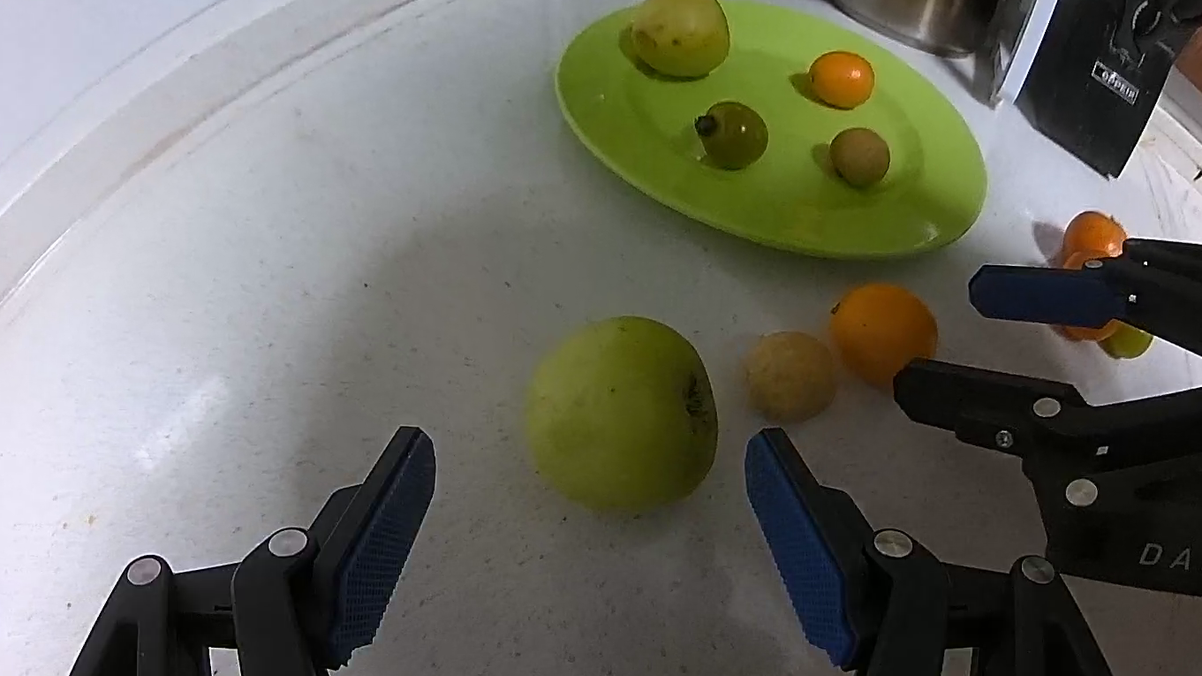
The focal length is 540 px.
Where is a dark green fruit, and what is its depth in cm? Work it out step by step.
Location: (734, 135)
Opposite edges: (721, 102), (745, 168)
Apparent size = √((745 − 721)² + (168 − 102)²) = 70 px
Real size ≈ 2.9 cm
Depth = focal length × real size / apparent size = 540 × 2.9 / 70 = 22.4 cm
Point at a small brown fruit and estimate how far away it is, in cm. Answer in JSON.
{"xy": [859, 155], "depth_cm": 20.7}
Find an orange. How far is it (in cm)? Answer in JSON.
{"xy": [884, 332], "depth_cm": 15.0}
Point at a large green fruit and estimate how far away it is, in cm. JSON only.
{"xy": [678, 32], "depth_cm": 23.6}
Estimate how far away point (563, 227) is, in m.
0.21
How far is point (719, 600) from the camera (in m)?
0.13
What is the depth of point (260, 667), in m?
0.05
